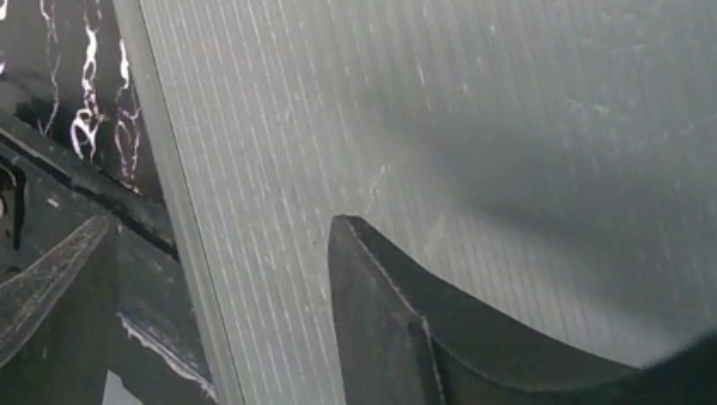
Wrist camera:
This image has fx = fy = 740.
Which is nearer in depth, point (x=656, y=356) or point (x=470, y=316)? point (x=470, y=316)
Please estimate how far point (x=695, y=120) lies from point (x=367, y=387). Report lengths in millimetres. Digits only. 98
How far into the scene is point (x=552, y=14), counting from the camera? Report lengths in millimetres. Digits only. 173
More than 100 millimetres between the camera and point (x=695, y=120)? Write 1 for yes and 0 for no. 1
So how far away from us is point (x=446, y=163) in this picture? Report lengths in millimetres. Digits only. 195
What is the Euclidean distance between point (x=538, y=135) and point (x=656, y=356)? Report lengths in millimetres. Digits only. 56
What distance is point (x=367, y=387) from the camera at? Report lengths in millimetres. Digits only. 110
